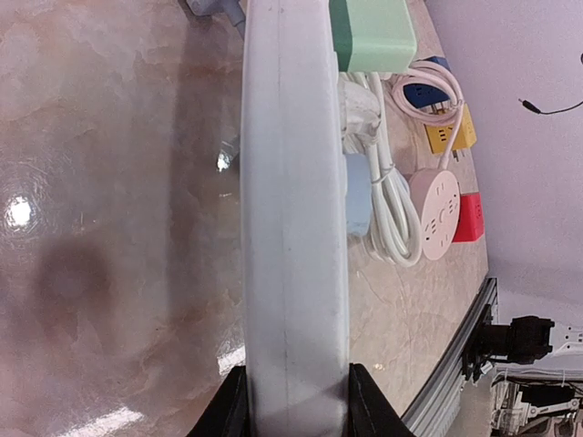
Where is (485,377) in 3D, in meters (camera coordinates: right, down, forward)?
(0.471, 0.384, 0.618)

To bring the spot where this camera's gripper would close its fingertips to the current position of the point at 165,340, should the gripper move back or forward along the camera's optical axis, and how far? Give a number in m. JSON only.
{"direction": "forward", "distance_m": 0.059}

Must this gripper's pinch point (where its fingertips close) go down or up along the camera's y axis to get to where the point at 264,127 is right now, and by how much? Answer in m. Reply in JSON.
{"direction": "up", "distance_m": 0.076}

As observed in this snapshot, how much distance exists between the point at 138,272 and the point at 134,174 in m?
0.050

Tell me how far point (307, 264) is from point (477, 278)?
617mm

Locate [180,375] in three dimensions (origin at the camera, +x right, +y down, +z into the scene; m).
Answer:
(-0.061, 0.086, 0.156)

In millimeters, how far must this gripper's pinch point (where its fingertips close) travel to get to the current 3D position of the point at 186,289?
92

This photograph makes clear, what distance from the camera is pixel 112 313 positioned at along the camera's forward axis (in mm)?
135

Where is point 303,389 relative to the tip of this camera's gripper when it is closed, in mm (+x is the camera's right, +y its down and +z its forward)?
(2, -7, -19)

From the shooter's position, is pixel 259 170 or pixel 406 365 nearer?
pixel 259 170

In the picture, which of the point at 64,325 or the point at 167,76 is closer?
the point at 64,325

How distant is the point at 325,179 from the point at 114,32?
15.6 cm

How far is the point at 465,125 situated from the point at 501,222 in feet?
1.286

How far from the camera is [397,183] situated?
0.709 ft

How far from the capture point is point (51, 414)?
0.103 meters

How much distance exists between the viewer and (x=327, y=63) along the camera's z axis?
0.290 feet

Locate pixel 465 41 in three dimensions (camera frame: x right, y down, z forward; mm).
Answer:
(408, -420, 604)

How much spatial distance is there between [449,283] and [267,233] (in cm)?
44.4

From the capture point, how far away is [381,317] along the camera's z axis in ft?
0.974

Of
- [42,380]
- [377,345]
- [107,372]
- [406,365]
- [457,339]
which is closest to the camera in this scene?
[42,380]

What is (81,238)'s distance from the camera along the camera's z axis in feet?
0.422

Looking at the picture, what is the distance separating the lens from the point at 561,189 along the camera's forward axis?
531mm

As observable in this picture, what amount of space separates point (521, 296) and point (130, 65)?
0.872 meters

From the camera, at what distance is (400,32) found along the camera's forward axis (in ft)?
0.396

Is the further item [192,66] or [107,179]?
[192,66]

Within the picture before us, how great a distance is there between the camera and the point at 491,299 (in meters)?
0.636

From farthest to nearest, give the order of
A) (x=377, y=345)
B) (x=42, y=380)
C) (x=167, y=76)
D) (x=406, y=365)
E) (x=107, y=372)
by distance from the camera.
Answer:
(x=406, y=365) → (x=377, y=345) → (x=167, y=76) → (x=107, y=372) → (x=42, y=380)
